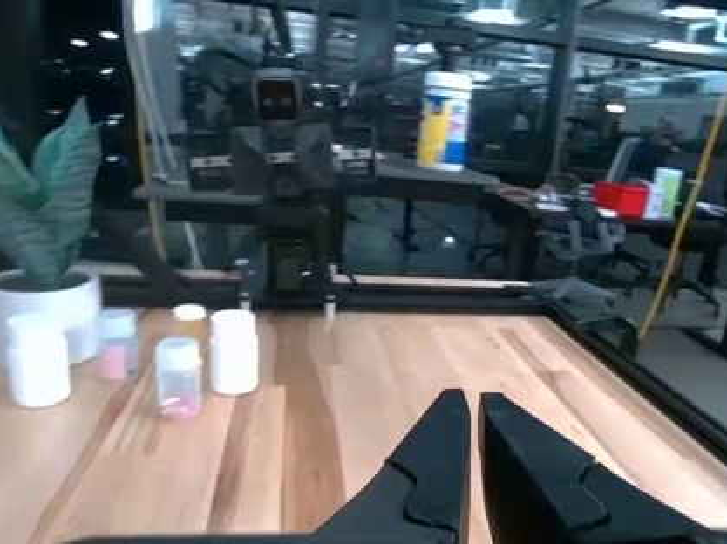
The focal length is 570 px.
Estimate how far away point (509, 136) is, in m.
3.593
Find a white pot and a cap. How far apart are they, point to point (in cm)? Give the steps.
White pot: at (70, 304), depth: about 51.7 cm
Cap: at (178, 349), depth: about 45.2 cm
Offset in the image plane: about 13.5 cm
Depth offset = 51.7 - 45.2 = 6.5 cm
Total distance = sqrt(offset in the image plane^2 + depth offset^2) = sqrt(13.5^2 + 6.5^2) = 15.0 cm
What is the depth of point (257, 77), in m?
0.547
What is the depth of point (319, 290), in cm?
74.2
